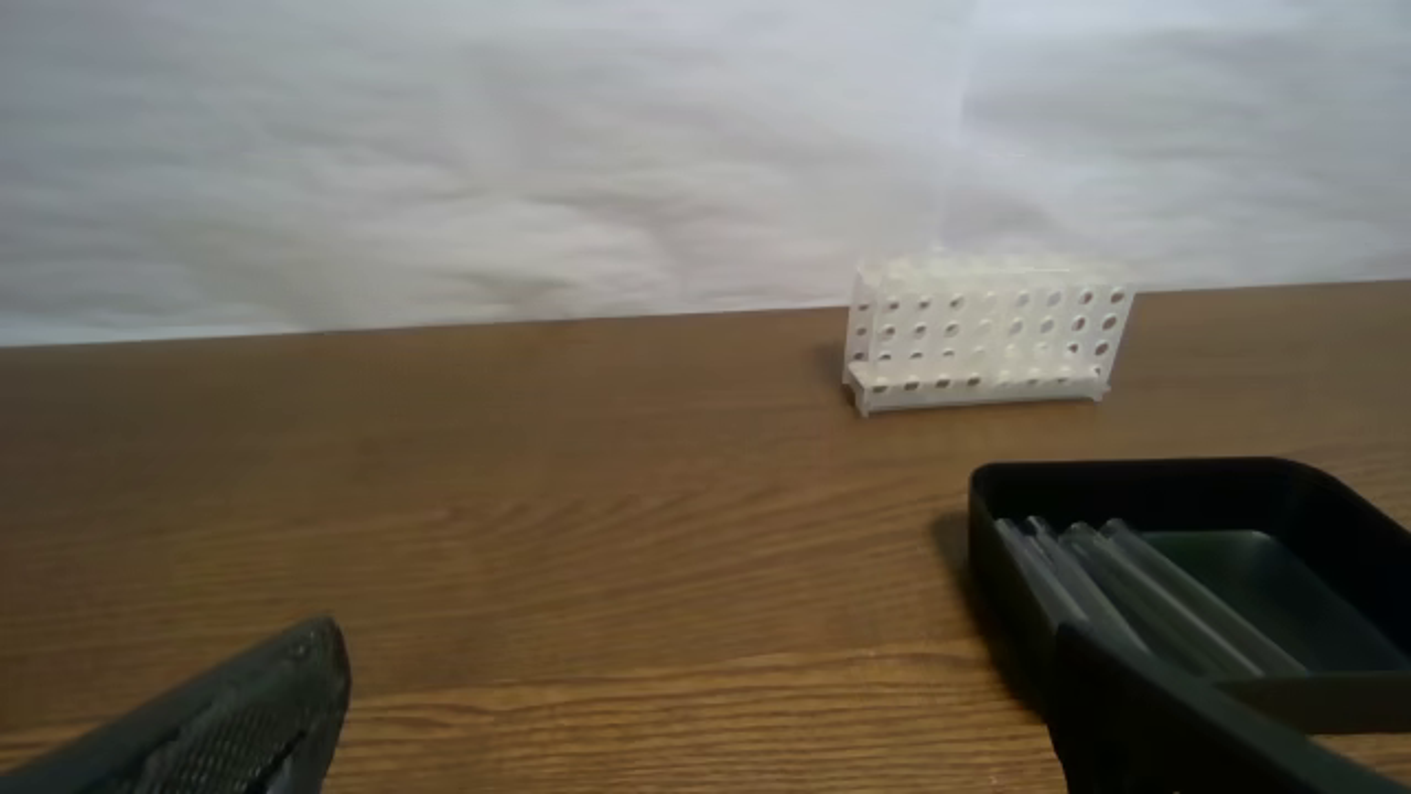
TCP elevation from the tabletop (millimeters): 174
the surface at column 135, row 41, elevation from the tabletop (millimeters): 228
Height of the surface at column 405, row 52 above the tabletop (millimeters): 217
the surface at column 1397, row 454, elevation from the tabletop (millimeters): 0
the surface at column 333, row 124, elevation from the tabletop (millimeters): 169
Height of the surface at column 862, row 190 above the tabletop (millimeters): 104
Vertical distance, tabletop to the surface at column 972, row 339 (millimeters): 52
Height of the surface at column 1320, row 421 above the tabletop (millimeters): 0
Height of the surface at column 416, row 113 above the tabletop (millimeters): 175
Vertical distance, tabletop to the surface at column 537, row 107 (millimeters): 176
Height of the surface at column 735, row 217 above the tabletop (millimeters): 84
